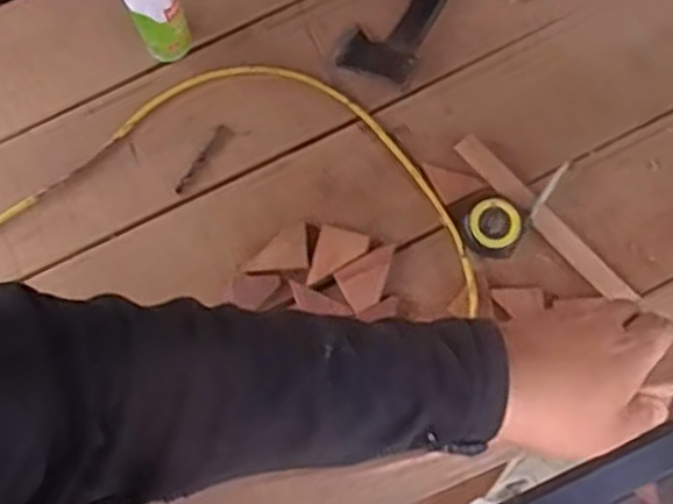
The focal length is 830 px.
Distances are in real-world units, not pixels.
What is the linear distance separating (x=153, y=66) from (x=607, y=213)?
0.641 m

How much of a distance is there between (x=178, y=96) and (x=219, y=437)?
816 millimetres

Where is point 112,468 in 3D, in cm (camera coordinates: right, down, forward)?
(-10.5, 10.1, 38.1)

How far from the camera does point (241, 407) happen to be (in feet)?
1.283

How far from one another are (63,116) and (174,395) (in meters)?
0.843

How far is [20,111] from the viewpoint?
3.708 ft

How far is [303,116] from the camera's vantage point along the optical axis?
44.31 inches

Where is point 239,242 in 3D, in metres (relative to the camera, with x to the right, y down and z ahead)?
(-0.129, -0.012, 1.090)

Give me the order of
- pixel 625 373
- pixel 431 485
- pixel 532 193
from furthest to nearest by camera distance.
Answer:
1. pixel 532 193
2. pixel 431 485
3. pixel 625 373

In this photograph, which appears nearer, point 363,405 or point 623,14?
point 363,405

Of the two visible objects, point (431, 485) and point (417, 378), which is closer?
point (417, 378)

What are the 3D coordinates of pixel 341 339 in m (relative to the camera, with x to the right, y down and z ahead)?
(0.002, 0.043, 0.409)

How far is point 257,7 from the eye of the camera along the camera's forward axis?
1169 mm

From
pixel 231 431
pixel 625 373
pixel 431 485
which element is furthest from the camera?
pixel 431 485

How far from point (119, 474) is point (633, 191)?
34.51 inches

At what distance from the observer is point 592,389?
0.435 metres

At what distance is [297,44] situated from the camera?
115.6 centimetres

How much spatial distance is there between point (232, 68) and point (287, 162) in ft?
0.531

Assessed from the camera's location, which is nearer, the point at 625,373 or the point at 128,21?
the point at 625,373

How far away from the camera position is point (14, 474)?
0.324 metres

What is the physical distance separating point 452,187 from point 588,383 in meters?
0.675

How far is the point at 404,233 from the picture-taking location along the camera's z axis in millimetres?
1088

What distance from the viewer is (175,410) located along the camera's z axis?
38.4 cm
